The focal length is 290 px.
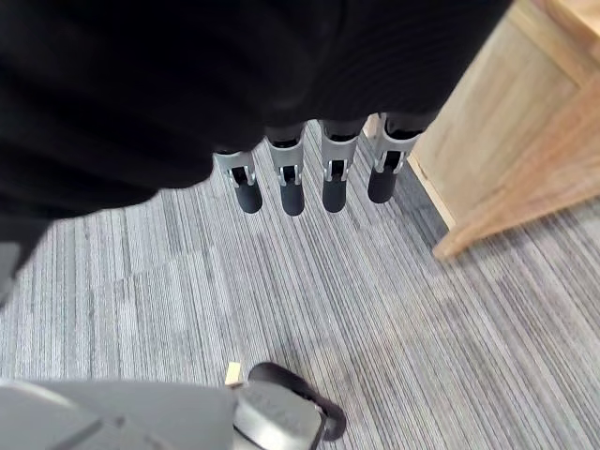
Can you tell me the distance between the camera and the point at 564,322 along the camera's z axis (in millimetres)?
531

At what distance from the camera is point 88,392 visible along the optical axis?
0.176m

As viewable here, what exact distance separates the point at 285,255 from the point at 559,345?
1.704 ft

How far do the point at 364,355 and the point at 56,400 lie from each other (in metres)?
0.493

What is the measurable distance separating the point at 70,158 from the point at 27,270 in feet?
2.774

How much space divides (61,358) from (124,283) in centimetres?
19.4

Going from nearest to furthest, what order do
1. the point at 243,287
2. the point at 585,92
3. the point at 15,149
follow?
the point at 15,149 < the point at 585,92 < the point at 243,287

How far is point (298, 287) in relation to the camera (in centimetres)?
60.6

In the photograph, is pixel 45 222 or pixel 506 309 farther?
pixel 506 309

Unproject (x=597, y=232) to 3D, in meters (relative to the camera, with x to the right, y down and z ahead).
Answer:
(0.615, -0.013, 0.577)

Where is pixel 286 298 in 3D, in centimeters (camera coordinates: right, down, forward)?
(0.1, 12.1, 60.0)

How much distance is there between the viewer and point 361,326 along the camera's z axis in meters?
0.563

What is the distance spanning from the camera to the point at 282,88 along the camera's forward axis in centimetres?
6.6

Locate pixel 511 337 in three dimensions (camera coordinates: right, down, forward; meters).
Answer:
(0.404, 0.175, 0.531)

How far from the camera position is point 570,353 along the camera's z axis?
1.679ft

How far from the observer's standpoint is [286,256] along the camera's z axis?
636 millimetres

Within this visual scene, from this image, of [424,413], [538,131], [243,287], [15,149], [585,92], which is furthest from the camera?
[243,287]

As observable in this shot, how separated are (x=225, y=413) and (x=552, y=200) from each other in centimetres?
59.7

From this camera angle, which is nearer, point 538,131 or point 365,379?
point 538,131

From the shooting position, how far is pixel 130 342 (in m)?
0.605

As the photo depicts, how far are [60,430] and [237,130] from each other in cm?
16.9

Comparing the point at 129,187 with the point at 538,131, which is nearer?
the point at 129,187

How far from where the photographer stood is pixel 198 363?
57.3 centimetres
